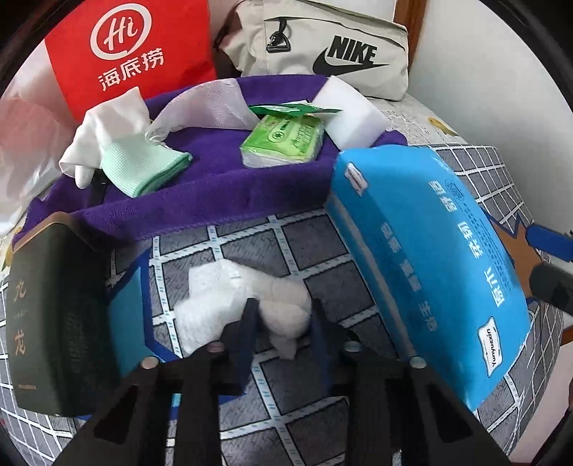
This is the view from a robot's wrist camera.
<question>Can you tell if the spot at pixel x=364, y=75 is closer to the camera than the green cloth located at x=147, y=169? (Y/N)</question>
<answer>N</answer>
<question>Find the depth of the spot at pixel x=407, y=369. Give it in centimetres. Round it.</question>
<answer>6</answer>
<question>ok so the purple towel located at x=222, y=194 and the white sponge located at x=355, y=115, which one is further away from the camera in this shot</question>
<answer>white sponge</answer>
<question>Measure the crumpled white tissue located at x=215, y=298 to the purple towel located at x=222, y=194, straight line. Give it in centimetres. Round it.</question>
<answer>6</answer>
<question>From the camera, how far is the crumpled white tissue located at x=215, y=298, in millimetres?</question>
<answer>116</answer>
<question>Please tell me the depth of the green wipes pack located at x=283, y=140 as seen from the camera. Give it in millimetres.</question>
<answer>154</answer>
